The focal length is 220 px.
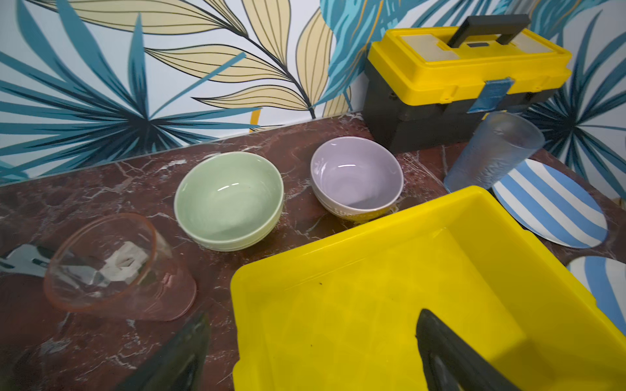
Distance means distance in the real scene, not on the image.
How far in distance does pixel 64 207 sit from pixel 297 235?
0.402 m

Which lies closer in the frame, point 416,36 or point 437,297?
point 437,297

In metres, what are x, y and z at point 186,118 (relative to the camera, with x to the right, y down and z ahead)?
(-0.261, -0.148, 0.453)

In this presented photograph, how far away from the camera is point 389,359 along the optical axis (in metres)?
0.274

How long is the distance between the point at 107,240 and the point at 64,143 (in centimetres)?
33.7

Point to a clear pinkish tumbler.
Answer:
(115,267)

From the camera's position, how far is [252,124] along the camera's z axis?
0.520m

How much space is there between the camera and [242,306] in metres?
0.216

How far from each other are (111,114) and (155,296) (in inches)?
14.17

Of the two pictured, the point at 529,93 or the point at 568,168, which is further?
the point at 568,168

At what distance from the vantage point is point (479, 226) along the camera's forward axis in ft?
1.090

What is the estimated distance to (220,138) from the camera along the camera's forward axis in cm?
49.5

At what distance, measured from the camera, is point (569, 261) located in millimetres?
374

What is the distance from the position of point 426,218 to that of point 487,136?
0.160 meters

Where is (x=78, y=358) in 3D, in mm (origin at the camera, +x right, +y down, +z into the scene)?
(-282, 184, 263)

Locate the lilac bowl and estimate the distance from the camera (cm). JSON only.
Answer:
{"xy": [355, 176], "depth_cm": 42.7}

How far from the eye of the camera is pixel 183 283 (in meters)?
0.266

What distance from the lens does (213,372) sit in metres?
0.261

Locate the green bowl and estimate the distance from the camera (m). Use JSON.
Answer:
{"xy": [231, 199], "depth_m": 0.379}
